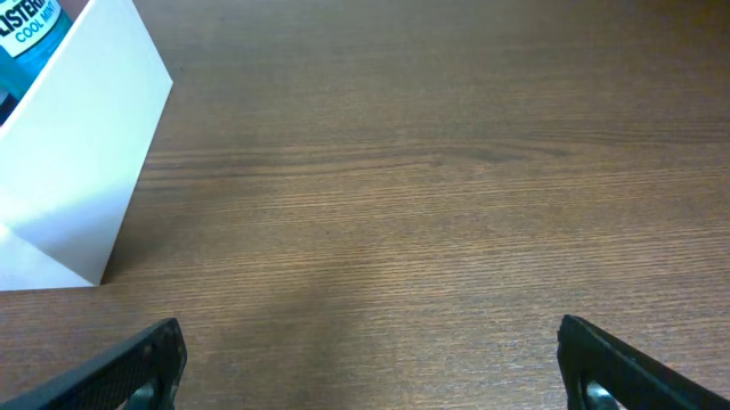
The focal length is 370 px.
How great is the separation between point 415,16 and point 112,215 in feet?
1.10

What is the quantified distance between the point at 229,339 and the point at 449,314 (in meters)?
0.12

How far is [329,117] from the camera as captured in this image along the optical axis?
300 millimetres

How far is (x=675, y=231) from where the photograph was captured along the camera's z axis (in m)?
0.24

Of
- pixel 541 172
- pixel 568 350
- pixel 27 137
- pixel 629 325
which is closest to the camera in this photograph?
pixel 568 350

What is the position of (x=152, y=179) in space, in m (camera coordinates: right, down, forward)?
(-0.150, -0.017, 0.264)

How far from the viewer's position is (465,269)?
0.22m

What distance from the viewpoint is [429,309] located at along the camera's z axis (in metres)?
0.21

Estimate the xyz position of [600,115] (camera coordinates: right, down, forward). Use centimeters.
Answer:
(19.6, -7.2, 30.2)

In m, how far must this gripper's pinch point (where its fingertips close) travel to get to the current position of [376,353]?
0.11

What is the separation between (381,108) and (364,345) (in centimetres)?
18.9

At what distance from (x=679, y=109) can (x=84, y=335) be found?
17.93 inches

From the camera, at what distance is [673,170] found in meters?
0.27

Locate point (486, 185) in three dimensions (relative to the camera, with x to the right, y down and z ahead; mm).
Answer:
(88, -13, 261)

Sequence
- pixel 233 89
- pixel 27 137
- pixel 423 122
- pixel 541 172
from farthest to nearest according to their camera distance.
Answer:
pixel 233 89, pixel 423 122, pixel 541 172, pixel 27 137

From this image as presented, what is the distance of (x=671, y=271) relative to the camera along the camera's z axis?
0.730 ft

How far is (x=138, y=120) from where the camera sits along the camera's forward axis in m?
0.27

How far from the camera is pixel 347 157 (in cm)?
27.5

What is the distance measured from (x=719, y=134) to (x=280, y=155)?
0.34m

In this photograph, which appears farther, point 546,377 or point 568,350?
point 546,377

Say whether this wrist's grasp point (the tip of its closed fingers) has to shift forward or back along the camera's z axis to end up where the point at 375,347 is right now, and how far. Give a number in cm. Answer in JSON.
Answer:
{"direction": "forward", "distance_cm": 10.3}

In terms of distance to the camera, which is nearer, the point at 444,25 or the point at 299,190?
the point at 299,190

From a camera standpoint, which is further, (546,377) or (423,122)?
(423,122)

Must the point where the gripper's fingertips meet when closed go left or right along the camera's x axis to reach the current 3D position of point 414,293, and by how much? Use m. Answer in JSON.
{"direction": "right", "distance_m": 0.031}

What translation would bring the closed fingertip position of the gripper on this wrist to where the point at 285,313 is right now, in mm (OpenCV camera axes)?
(-43, 27, 114)

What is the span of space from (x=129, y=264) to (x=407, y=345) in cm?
17.4

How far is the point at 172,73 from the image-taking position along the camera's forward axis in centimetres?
33.4
